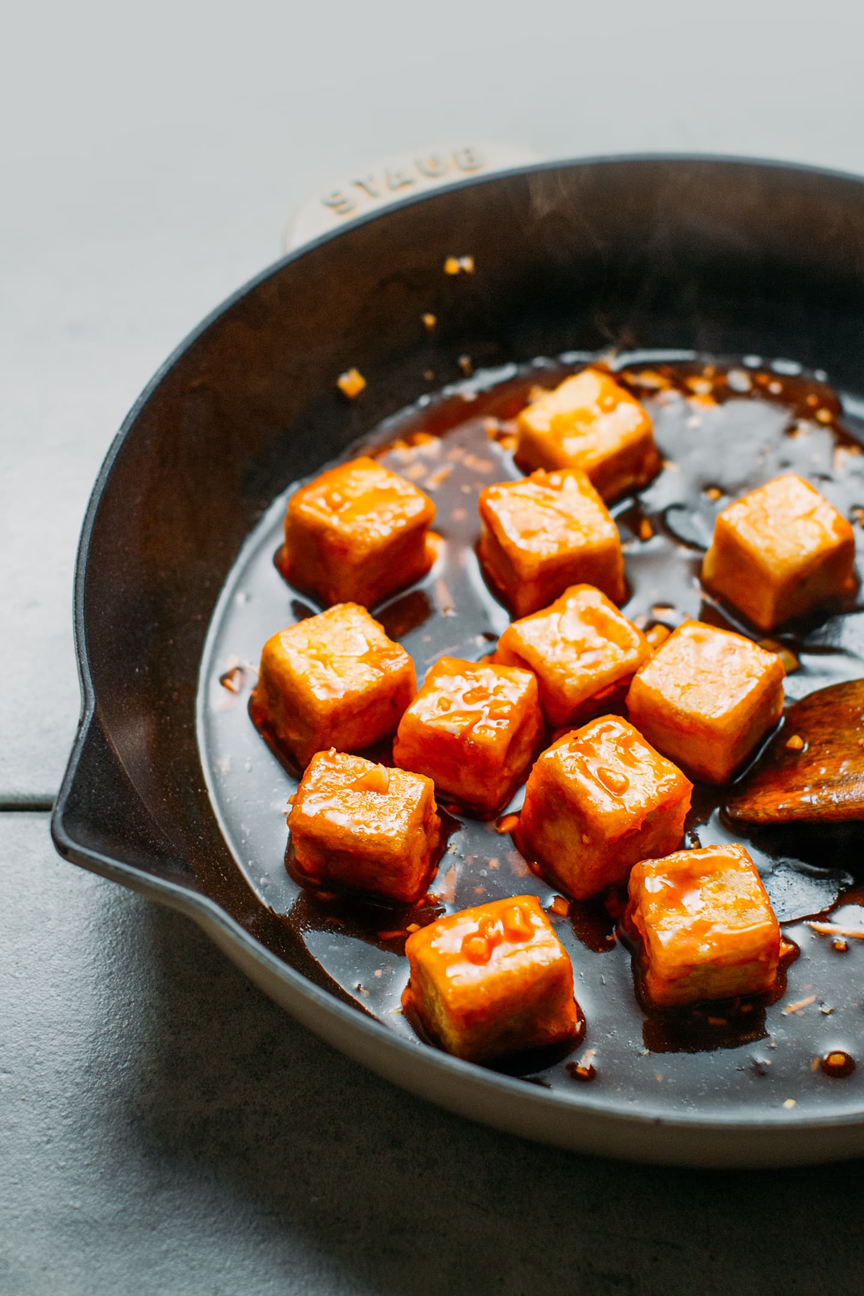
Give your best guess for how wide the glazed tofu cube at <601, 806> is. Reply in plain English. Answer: I'd say 33mm.
